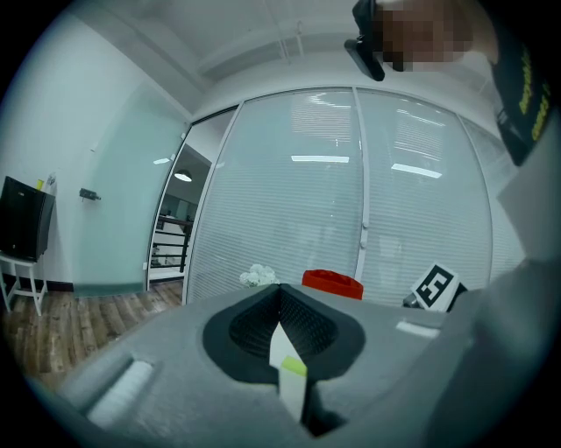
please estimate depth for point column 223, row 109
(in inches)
46 in

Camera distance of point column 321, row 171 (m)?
0.71 m

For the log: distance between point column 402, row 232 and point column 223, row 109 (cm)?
194 cm

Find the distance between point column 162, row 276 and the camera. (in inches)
63 in

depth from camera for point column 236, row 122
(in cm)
102 cm

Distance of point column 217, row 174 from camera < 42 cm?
no

